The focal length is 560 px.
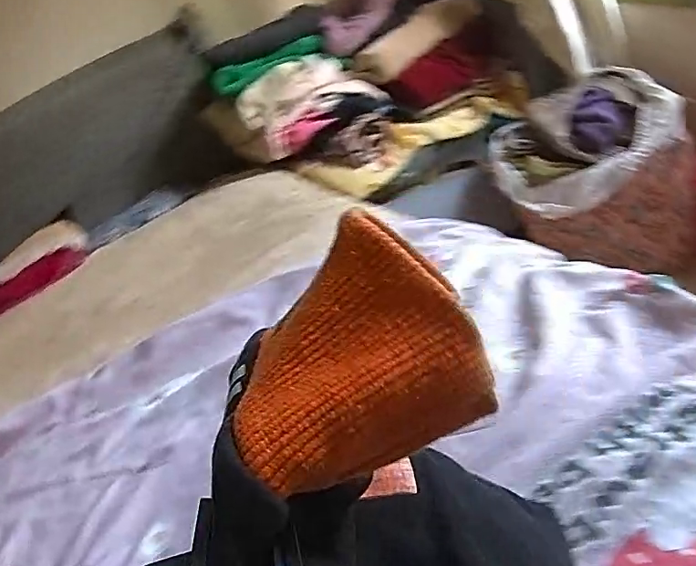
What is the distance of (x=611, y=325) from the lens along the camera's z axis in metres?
0.387

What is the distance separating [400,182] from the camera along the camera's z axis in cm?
153.9

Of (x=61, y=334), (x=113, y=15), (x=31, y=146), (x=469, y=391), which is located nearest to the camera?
(x=469, y=391)

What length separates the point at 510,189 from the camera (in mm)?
1362

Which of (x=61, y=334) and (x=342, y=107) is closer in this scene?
(x=61, y=334)

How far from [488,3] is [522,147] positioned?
56.7cm

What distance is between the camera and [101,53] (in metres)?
1.921

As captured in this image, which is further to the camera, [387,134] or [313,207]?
[387,134]

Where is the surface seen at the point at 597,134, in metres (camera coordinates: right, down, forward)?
(0.609, -0.372, 1.228)

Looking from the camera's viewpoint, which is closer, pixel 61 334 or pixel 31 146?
pixel 61 334

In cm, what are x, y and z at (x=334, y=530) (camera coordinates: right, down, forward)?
(-0.1, 4.4, 9.4)

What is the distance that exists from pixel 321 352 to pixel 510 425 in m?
0.262

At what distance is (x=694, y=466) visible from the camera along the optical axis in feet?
0.797

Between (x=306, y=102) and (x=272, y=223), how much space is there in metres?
0.624

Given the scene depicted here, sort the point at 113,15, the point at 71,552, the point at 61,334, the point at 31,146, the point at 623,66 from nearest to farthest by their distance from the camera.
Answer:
the point at 71,552 → the point at 61,334 → the point at 623,66 → the point at 31,146 → the point at 113,15

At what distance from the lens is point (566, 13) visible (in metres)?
1.395

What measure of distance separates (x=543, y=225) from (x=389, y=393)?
134.1 cm

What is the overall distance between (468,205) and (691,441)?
1332mm

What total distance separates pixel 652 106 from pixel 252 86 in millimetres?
1075

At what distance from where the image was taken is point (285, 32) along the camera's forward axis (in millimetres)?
1580

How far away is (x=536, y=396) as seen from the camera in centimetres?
33.9

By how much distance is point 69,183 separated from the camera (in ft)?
5.801

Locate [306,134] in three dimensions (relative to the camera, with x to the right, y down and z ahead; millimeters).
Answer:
(-105, -416, 1531)
